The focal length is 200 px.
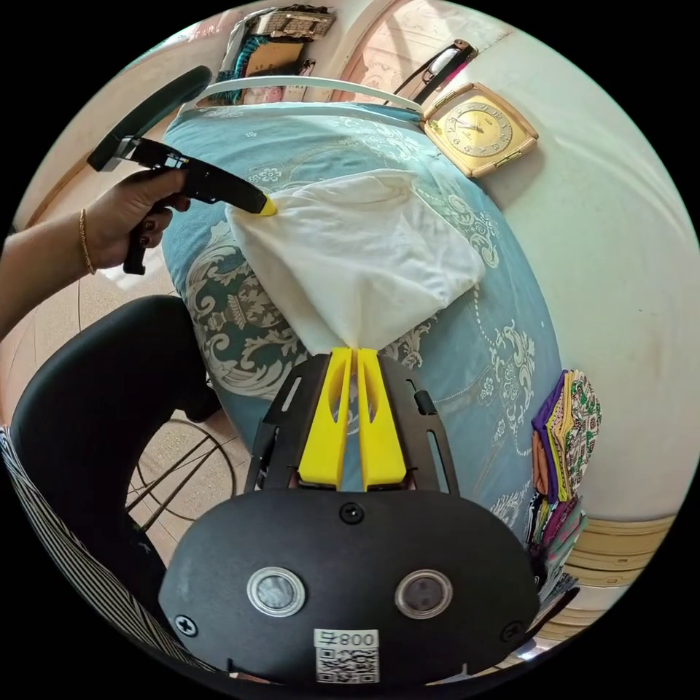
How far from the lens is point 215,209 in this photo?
0.199 metres

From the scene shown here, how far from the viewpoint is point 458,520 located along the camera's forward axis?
41 millimetres

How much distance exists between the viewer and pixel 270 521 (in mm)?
40

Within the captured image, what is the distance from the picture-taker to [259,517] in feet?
0.134

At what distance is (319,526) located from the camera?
41 millimetres

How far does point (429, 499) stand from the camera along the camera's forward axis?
47 millimetres

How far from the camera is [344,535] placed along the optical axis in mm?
39

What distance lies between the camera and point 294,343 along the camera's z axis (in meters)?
0.222
